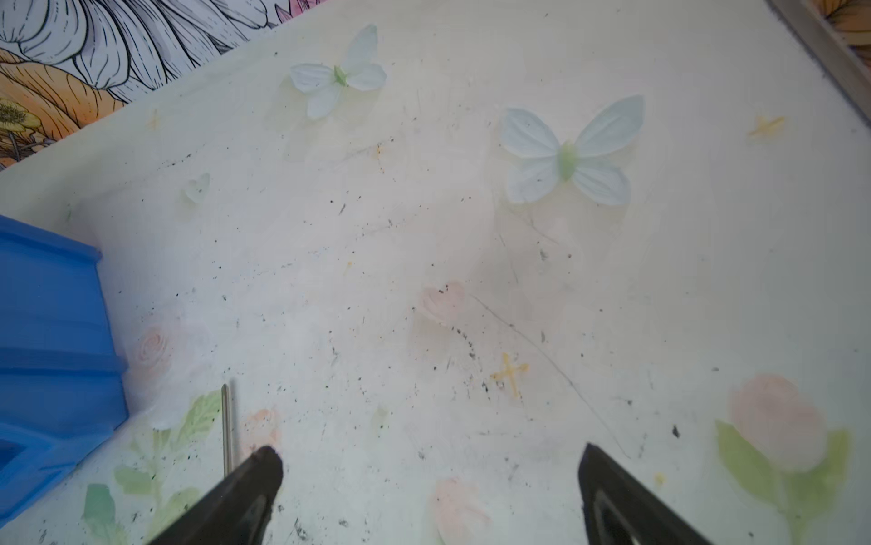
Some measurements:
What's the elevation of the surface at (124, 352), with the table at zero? about 0cm
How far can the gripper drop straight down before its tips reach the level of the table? about 12cm
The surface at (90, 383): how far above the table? about 3cm
